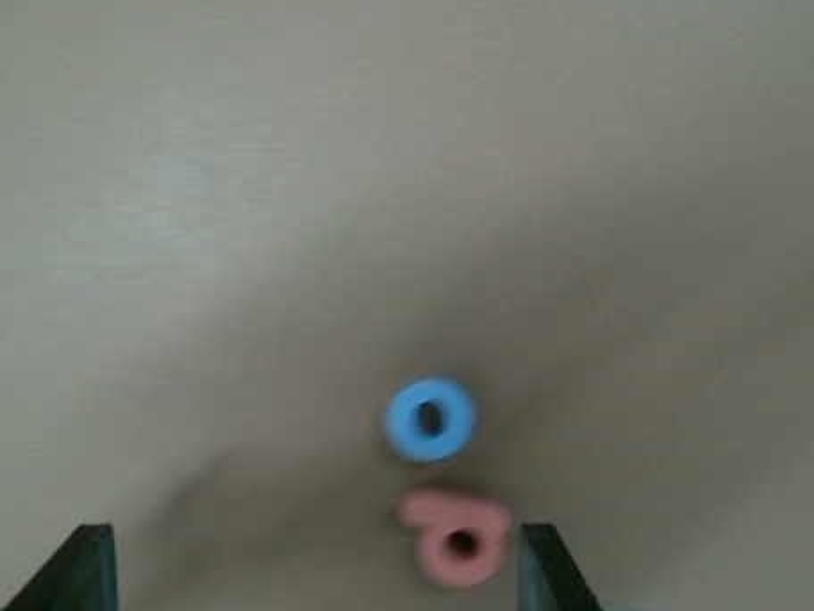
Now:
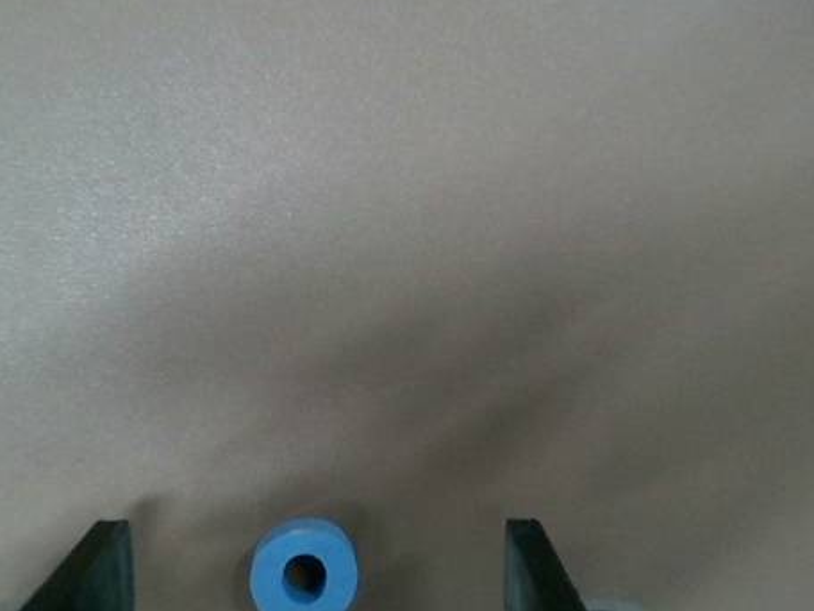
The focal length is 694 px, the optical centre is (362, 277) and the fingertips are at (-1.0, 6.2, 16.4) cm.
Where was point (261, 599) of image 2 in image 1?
[398, 440]
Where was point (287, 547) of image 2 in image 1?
[411, 398]
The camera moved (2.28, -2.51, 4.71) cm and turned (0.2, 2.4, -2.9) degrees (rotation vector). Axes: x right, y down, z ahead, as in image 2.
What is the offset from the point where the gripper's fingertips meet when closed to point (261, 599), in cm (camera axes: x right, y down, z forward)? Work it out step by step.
In image 1: (398, 440)
Lens distortion: small
Corrected for the turn = (398, 440) rotated by (-0.2, -2.4, 2.9) degrees = (361, 443)
Disparity in y = 443 - 599 = -156 px
Pixels from centre = 443 - 277 = 166 px
Depth = (focal length * move down - pixels from centre * move ahead) / disparity = (694 * (-2.51) - 166 * 4.71) / (-156) = (-1741.94 - 781.86) / (-156) = -2523.8 / (-156) = 16.2 cm
Right of the camera = (x - centre x) * depth / focal length = (261 - 362) * 16.2 / 694 = -2.4 cm
Down from the camera = (y - centre y) * depth / focal length = (599 - 277) * 16.2 / 694 = 7.5 cm
From the fingertips = (right, down, depth) - fingertips = (-2.4, 7.5, 16.2) - (-1.0, 6.2, 16.4) = (-1.4, 1.3, -0.2) cm
Would the fingertips close on that exact spot? maybe
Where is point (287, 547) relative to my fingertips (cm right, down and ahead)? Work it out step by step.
In image 1: (411, 398)
Lens distortion: small
Corrected for the turn = (411, 398) rotated by (-0.2, -2.4, 2.9) degrees = (376, 402)
Disparity in y = 402 - 547 = -145 px
Pixels from centre = 402 - 277 = 125 px
Depth = (focal length * move down - pixels from centre * move ahead) / disparity = (694 * (-2.51) - 125 * 4.71) / (-145) = (-1741.94 - 588.75) / (-145) = -2330.69 / (-145) = 16.1 cm
Right of the camera = (x - centre x) * depth / focal length = (287 - 362) * 16.1 / 694 = -1.7 cm
Down from the camera = (y - centre y) * depth / focal length = (547 - 277) * 16.1 / 694 = 6.3 cm
From the fingertips = (right, down, depth) - fingertips = (-1.7, 6.3, 16.1) - (-1.0, 6.2, 16.4) = (-0.7, 0.1, -0.3) cm
Would the fingertips close on that exact spot? yes
